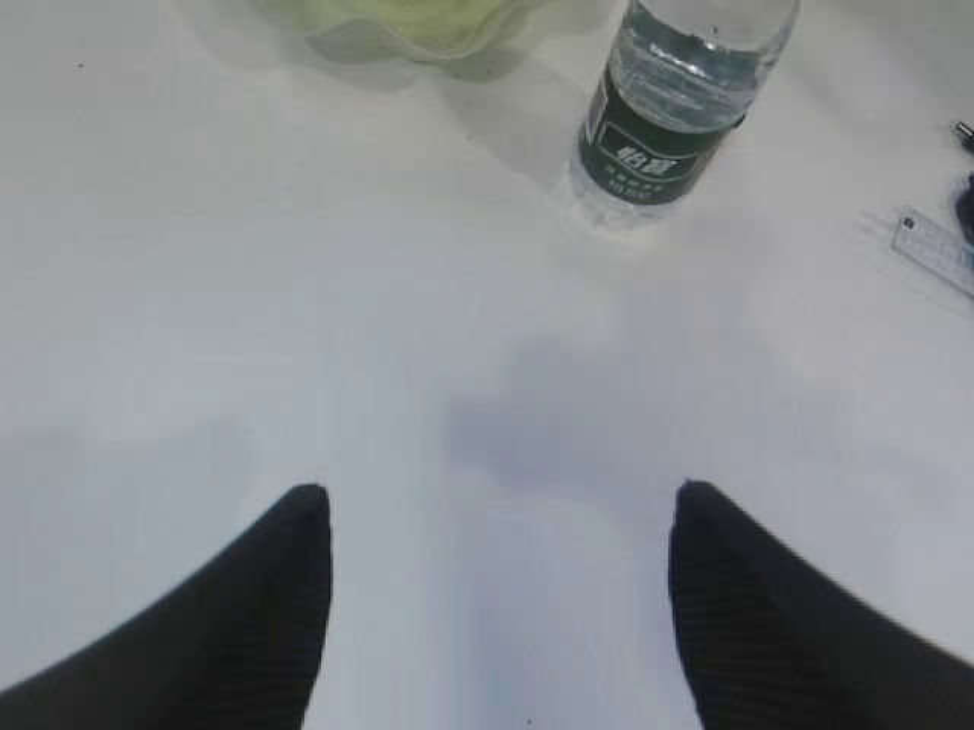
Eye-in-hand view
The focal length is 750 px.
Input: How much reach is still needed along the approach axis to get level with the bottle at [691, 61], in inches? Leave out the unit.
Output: 7.2
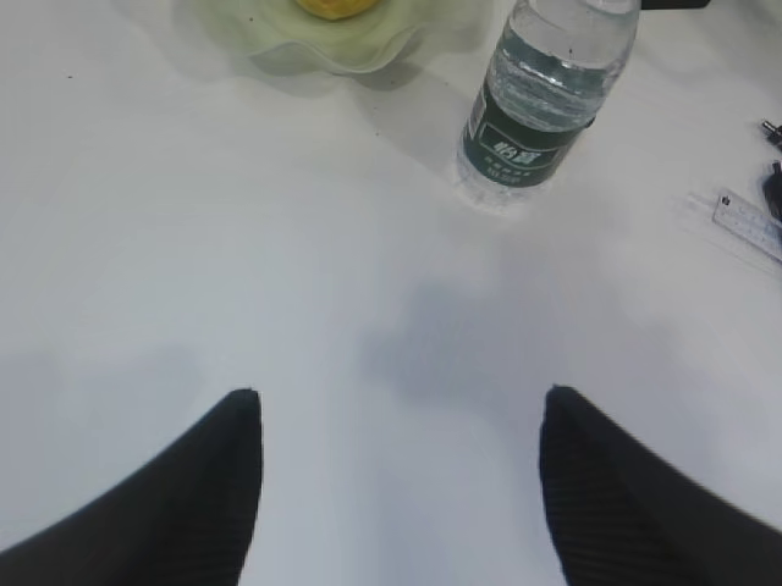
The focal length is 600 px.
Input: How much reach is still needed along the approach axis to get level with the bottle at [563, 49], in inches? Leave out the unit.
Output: 7.0
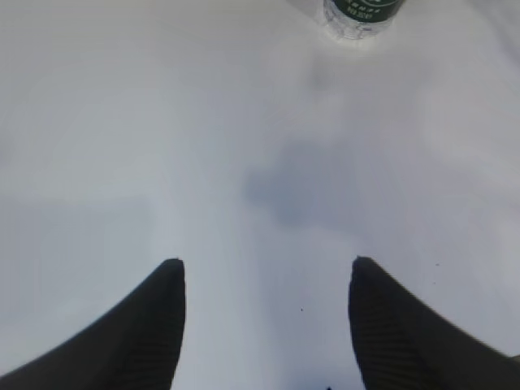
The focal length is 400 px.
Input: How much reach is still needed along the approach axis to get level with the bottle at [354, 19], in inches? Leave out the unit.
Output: 8.9
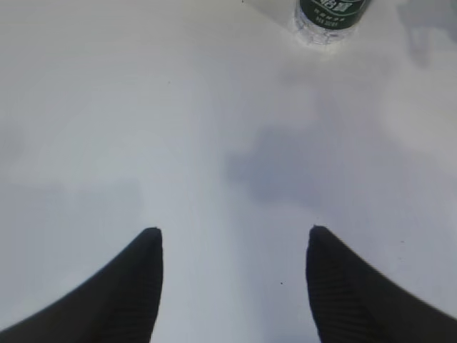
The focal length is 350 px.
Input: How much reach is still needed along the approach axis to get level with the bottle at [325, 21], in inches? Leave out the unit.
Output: 8.6
